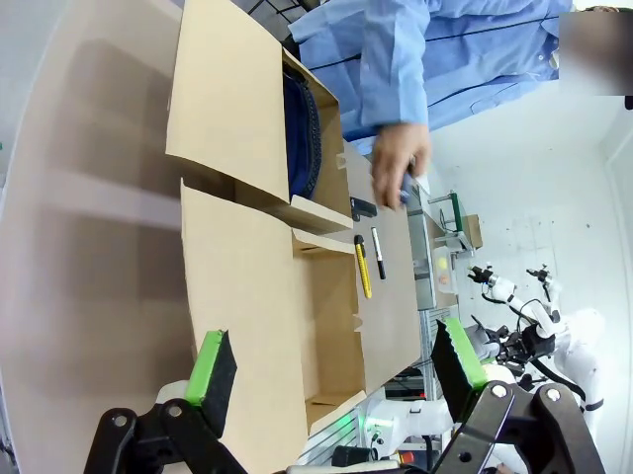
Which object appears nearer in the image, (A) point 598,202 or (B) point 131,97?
(B) point 131,97

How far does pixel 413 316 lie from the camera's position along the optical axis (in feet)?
3.74

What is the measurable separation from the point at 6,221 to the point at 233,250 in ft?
0.63

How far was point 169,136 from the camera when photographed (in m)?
0.24

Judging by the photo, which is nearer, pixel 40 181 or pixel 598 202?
pixel 40 181

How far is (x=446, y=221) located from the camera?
243.5cm

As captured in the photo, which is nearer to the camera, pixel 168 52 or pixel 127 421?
pixel 127 421

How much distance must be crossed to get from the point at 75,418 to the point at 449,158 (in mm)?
3435

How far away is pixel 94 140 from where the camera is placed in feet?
0.93

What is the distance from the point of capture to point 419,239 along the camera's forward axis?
2.20m

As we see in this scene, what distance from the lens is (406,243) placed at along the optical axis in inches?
46.68

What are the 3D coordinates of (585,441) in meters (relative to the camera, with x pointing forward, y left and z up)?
(0.066, -0.073, -0.054)

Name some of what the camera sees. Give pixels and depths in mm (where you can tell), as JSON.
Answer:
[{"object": "yellow knife", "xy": [362, 266]}, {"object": "box", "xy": [236, 286], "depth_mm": 274}]

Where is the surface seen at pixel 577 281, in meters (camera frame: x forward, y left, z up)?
(2.533, -2.270, -0.346)

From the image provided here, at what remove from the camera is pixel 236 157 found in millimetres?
322

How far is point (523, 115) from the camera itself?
7.944ft

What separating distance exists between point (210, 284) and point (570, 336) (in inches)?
31.71

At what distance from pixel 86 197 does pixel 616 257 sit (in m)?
3.49
